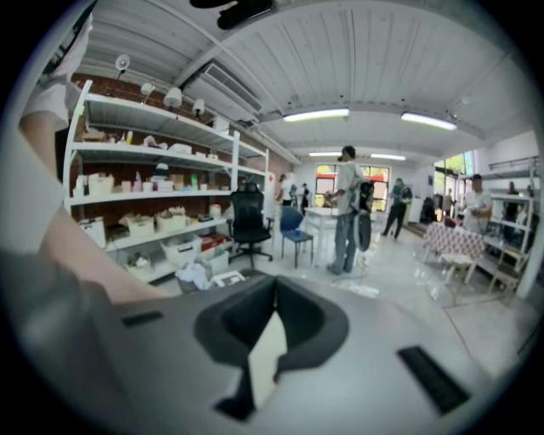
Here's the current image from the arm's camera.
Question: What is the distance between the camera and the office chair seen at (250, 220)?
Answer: Approximately 191.5cm

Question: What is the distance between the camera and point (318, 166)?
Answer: Approximately 527.5cm

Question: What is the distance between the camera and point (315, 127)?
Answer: Approximately 295.8cm

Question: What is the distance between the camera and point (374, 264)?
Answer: Approximately 164.6cm

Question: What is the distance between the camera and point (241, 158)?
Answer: Approximately 280.9cm

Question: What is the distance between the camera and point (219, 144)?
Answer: Approximately 189.2cm

